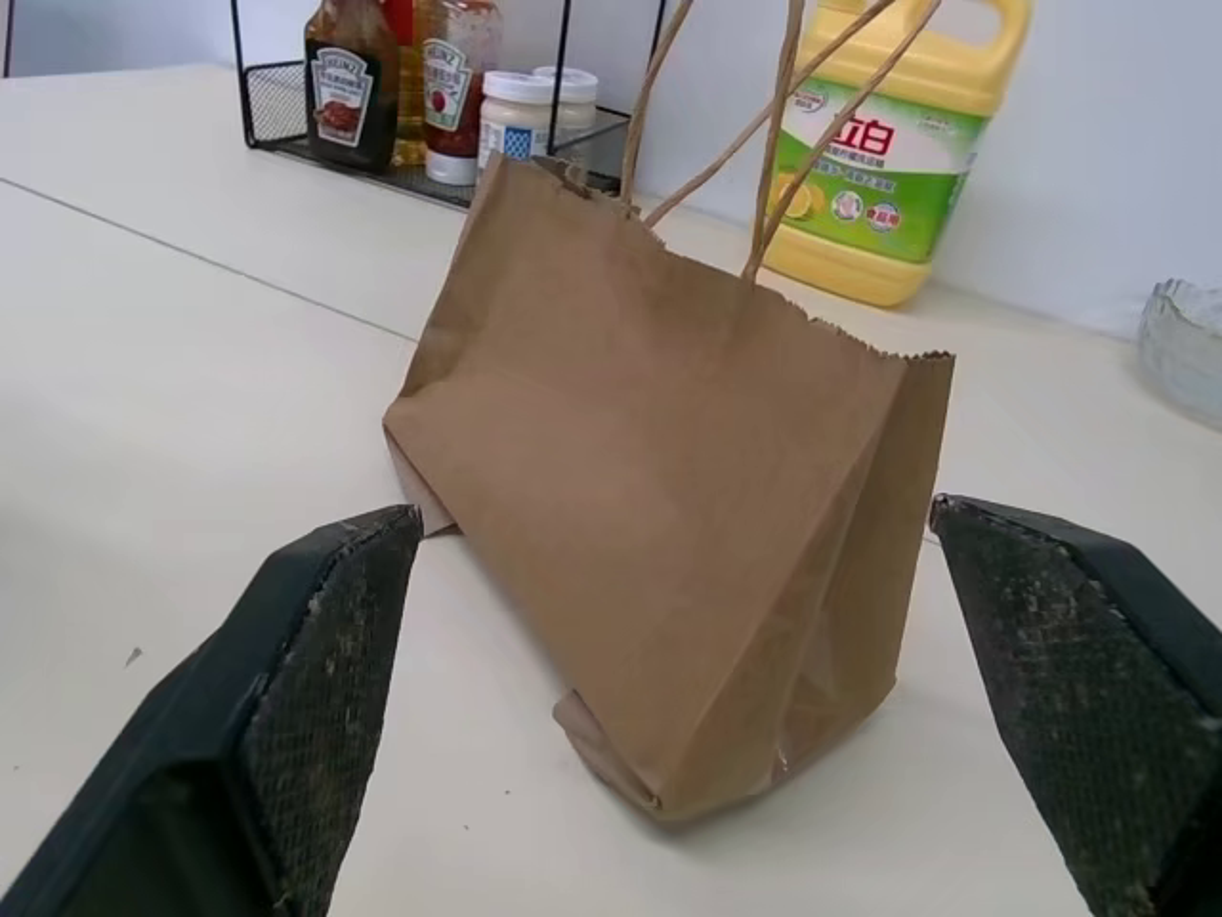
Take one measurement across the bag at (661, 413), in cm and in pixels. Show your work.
Physical span ≈ 24.1 cm
Edges: (485, 172), (875, 706)
Span in pixels = sqrt((875 - 485)^2 + (706 - 172)^2) = 661 px
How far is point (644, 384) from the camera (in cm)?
22.7
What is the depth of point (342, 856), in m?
0.076
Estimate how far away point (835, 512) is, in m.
0.172
